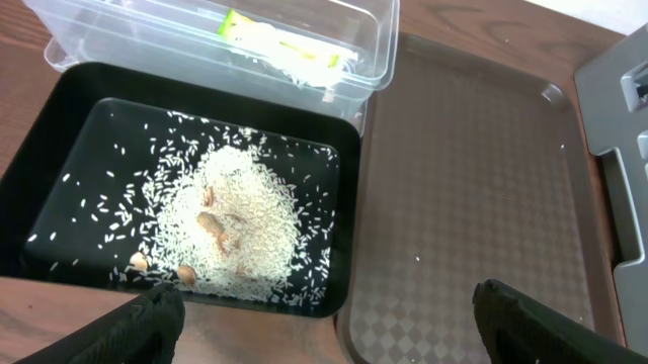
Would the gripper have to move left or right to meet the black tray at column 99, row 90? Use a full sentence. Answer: To reach the black tray at column 99, row 90, the hand has to go left.
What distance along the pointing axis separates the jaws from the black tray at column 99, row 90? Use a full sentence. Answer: To be level with the black tray at column 99, row 90, the gripper must still advance 24.5 centimetres.
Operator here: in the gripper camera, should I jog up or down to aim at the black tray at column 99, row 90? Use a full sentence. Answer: Per the wrist feed, pointing the jaws at the black tray at column 99, row 90 needs a move up.
